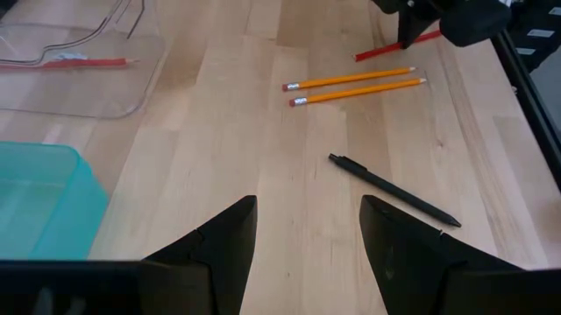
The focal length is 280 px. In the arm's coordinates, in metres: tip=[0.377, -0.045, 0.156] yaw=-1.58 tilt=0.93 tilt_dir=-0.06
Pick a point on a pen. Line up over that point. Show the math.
Pen: pixel (395, 190)
Spot straight below the gripper: (282, 284)
Gap right in the picture ≈ 0.116 m
Gap up in the picture ≈ 0.091 m
Picture right, in the arm's axes = (cos(yaw), sin(yaw)) = (cos(-1.58), sin(-1.58)) = (-0.009, -1.000)
Picture up, in the arm's axes = (-sin(yaw), cos(yaw)) = (1.000, -0.009)
Move = gap right · picture right + gap up · picture up = 0.116 · (-0.009, -1.000) + 0.091 · (1.000, -0.009) = (0.090, -0.117) m
Goal = tip + move = (0.377, -0.045) + (0.090, -0.117) = (0.467, -0.162) m
Length of the move = √(0.090² + (-0.117)²) = 0.148 m
Already lined up (within 0.02 m)? 0.148 ≥ 0.02, so no
